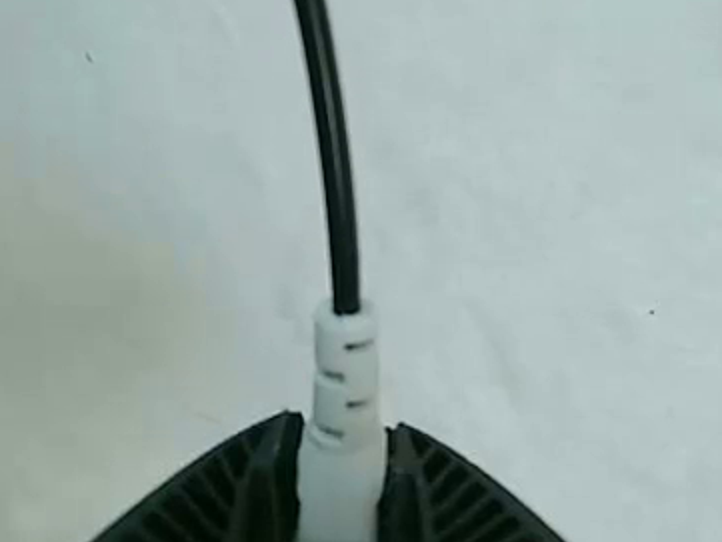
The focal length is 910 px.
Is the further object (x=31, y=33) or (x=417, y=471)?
(x=31, y=33)

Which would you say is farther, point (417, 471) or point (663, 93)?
point (663, 93)

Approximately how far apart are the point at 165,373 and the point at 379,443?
0.09 m

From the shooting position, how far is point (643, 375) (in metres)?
0.19

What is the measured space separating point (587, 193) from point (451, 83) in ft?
0.12

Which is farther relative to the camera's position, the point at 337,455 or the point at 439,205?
the point at 439,205

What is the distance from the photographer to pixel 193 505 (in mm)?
111

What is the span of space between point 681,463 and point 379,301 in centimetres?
7.4

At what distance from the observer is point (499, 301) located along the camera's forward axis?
192 millimetres

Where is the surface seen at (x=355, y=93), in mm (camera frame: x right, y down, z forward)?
(-1, -36, 187)

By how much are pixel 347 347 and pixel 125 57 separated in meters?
0.10

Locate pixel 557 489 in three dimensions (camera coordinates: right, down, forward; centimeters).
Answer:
(4.3, 4.8, 19.9)

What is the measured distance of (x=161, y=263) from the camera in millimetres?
197

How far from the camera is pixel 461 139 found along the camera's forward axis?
0.612ft

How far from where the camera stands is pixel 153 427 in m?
0.20

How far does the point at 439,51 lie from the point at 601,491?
100 mm

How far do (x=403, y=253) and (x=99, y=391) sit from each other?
0.250 ft

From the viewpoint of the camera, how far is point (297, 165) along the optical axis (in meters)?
0.19

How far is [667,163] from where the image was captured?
0.603ft

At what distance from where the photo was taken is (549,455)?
0.649 feet

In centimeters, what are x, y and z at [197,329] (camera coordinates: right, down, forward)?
(-3.6, 1.3, 20.0)
